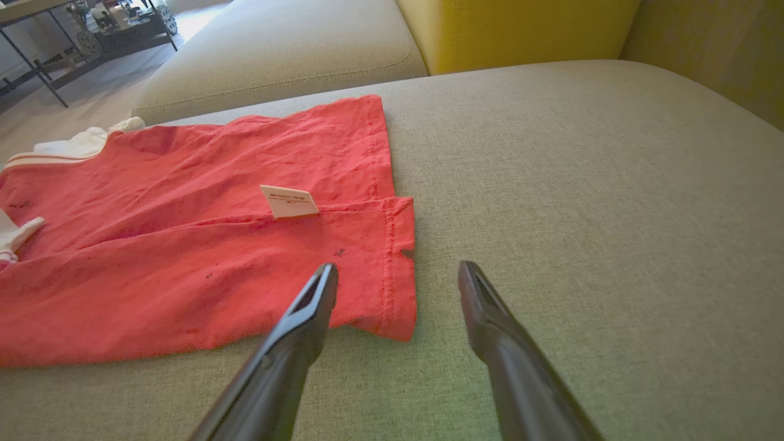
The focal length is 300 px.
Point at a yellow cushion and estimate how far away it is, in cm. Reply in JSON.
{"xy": [521, 31], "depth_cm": 44.8}
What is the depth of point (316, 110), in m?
0.275
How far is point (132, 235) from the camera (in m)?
0.196
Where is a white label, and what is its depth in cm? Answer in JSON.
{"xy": [288, 201], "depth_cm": 18.2}
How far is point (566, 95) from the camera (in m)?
0.282
